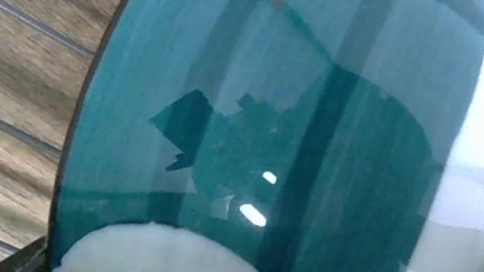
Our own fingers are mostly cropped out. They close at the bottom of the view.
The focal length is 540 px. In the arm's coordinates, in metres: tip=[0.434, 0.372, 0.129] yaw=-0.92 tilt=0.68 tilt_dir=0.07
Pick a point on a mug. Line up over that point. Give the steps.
Mug: at (304, 162)
Going straight down, the gripper lands at: (280, 270)
Offset right in the image ~ -0.009 m, ignoring height (the point only appears right of the landing spot because of the viewpoint)
Offset up in the image ~ 0.021 m
Image right, in the arm's axes = (cos(yaw), sin(yaw)) = (cos(-0.92), sin(-0.92)) = (0.606, -0.796)
Image up, in the arm's axes = (-sin(yaw), cos(yaw)) = (0.796, 0.606)
Move = offset right * image right + offset up * image up = -0.009 * (0.606, -0.796) + 0.021 * (0.796, 0.606) = (0.011, 0.020) m
New position = tip + move = (0.434, 0.372) + (0.011, 0.020) = (0.445, 0.392) m
Length of the move = sqrt(0.011**2 + 0.020**2) = 0.023 m
Lined up before the move (within 0.02 m)? 0.023 >= 0.02, so no
